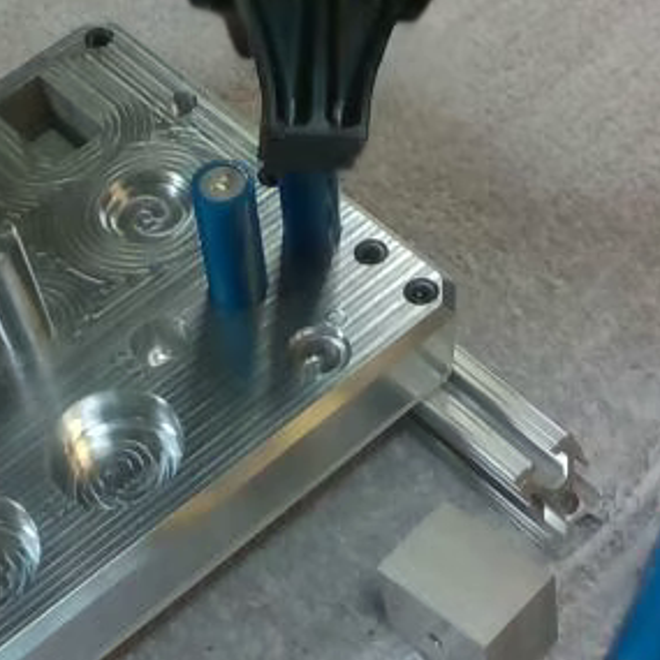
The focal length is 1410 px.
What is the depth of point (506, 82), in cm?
54.3
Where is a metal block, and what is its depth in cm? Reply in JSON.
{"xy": [468, 591], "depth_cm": 38.7}
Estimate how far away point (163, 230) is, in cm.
45.0
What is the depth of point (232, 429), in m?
0.406
